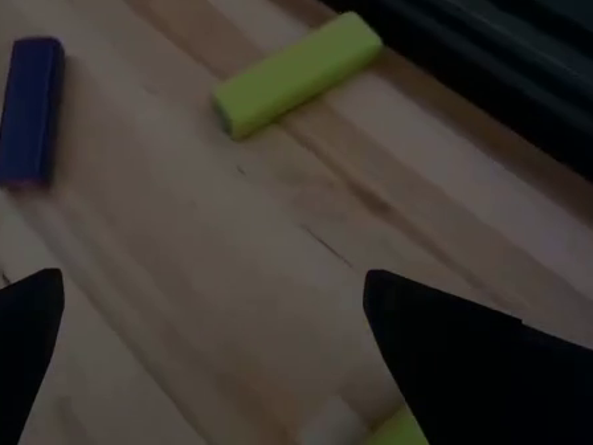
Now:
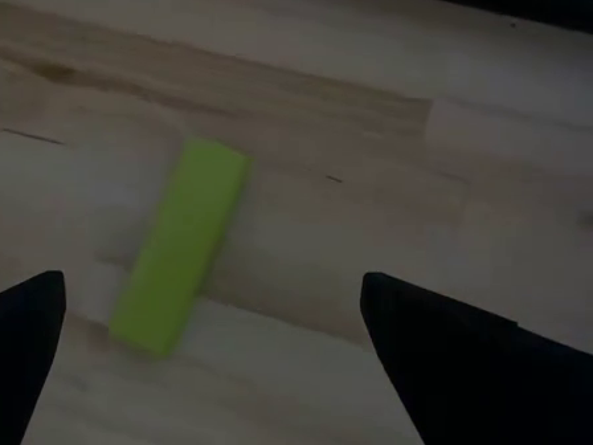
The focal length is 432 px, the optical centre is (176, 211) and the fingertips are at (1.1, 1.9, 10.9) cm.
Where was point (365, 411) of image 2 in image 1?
out of view
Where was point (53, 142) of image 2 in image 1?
[341, 258]
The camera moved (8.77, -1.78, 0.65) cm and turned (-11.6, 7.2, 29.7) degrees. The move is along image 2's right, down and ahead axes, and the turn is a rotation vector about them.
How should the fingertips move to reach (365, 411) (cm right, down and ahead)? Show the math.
In image 1: out of view, so can't triangulate
Estimated depth ~ 15.3 cm
Right of the camera ~ 6.8 cm
Down from the camera ~ 7.2 cm
Offset = (right, down, depth) - fingertips = (6.8, 7.2, 15.3) - (1.1, 1.9, 10.9) = (5.7, 5.3, 4.4) cm
Between the fingers? no
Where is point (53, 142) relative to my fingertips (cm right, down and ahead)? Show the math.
In image 1: (341, 258)
Lens distortion: small
With the camera's turn undone = (341, 258) rotated by (11.6, -7.2, -29.7) degrees = (265, 101)
Disparity in x = 265 - 53 = 212 px
Pixels from centre = 265 - 176 = 89 px
Depth = (focal length * move right - pixels from centre * move ahead) / disparity = (432 * 8.77 - 89 * 0.65) / 212 = (3788.64 - 57.85) / 212 = 3730.79 / 212 = 17.6 cm
Right of the camera = (x - centre x) * depth / focal length = (53 - 176) * 17.6 / 432 = -5.0 cm
Down from the camera = (y - centre y) * depth / focal length = (142 - 211) * 17.6 / 432 = -2.8 cm
Offset = (right, down, depth) - fingertips = (-5.0, -2.8, 17.6) - (1.1, 1.9, 10.9) = (-6.1, -4.7, 6.7) cm
Between the fingers? no
